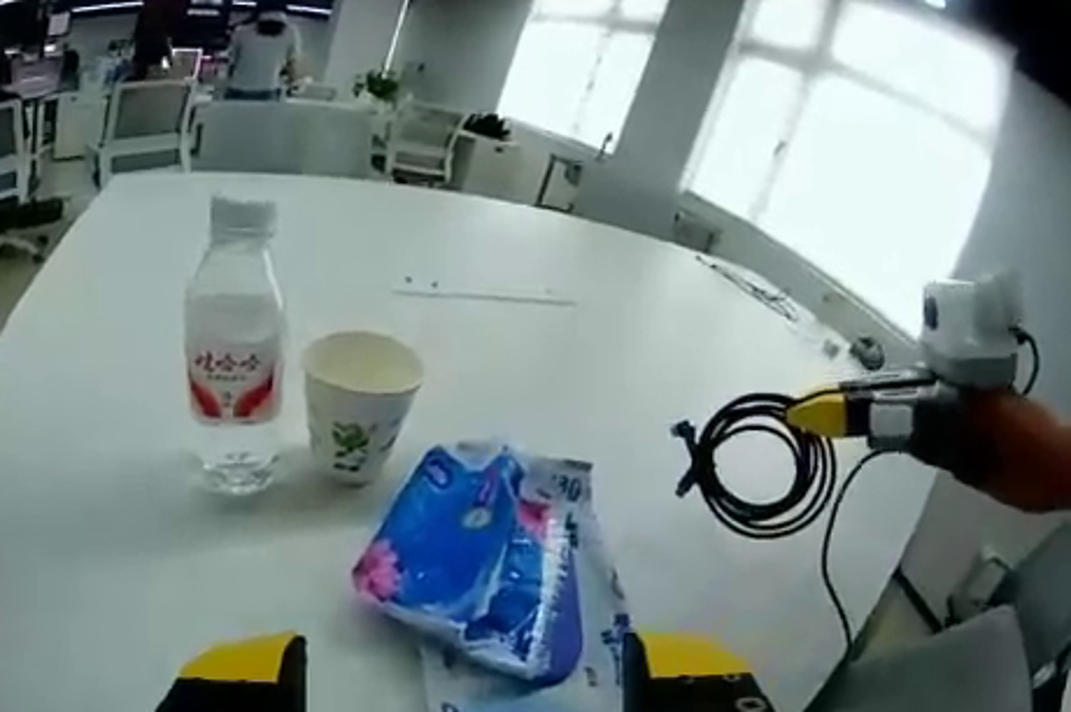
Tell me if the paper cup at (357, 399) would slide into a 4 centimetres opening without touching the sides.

nope

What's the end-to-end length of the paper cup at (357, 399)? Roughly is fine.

10 centimetres.

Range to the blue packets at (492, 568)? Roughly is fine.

25 centimetres.

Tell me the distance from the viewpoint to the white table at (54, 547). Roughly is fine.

I'd estimate 20 centimetres.

